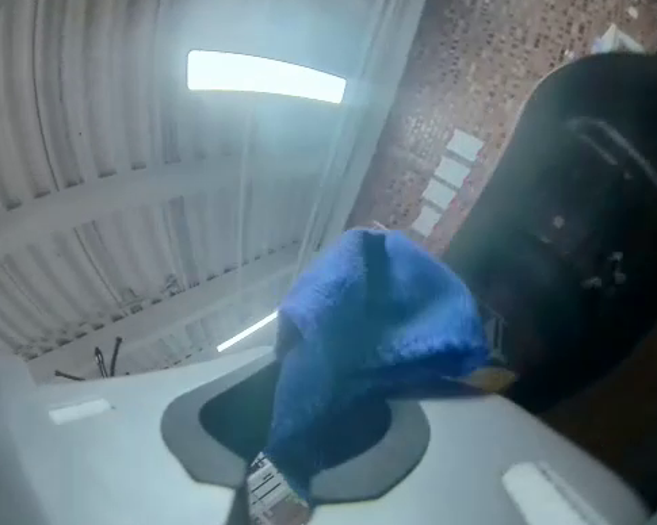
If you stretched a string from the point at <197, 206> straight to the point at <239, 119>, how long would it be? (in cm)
90.4 cm
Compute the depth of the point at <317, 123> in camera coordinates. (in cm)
206.8 cm
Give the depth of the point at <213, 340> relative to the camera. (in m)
3.568 m
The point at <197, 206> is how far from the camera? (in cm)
167.6 cm
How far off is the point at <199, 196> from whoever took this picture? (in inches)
64.4 in
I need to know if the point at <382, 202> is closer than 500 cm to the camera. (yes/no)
Yes
